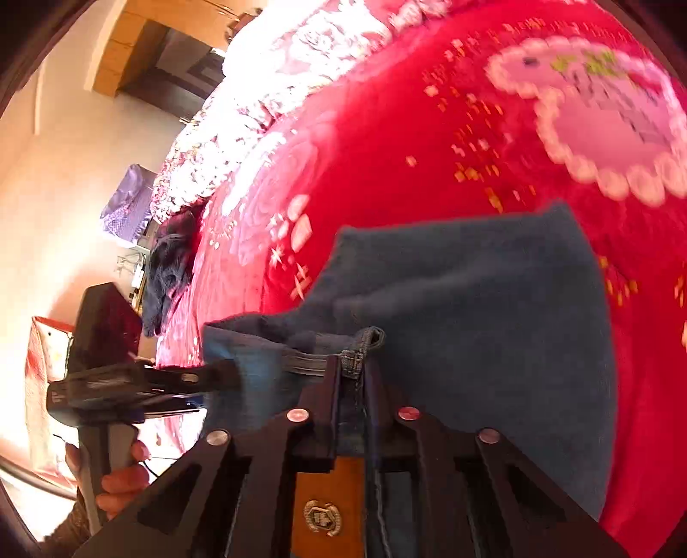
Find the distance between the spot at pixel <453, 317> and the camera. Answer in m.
0.134 metres
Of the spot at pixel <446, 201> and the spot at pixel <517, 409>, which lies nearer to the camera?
The spot at pixel <517, 409>
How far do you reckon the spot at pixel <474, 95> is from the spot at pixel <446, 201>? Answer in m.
0.152 metres
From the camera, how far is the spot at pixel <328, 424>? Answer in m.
0.075 metres
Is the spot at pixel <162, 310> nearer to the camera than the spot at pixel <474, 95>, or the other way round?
The spot at pixel <474, 95>
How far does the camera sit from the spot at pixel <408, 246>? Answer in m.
0.166 metres
